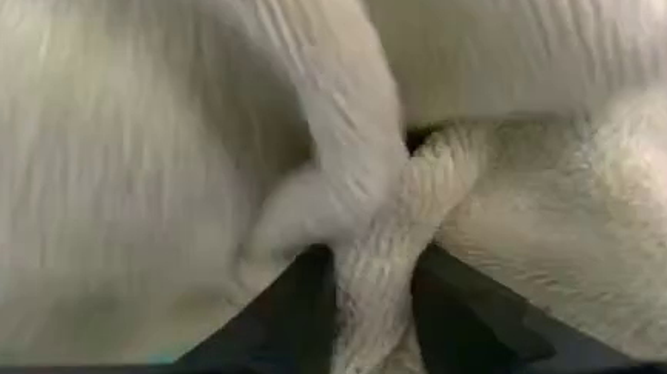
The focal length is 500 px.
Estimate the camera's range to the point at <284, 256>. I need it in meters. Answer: 0.097 m
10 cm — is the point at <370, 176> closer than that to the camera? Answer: yep
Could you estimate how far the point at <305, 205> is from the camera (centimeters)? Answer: 8.9 cm
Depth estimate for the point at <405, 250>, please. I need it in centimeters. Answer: 9.2 cm
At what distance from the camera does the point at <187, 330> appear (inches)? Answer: 4.3 in
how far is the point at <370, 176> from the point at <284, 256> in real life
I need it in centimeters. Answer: 2.6 cm
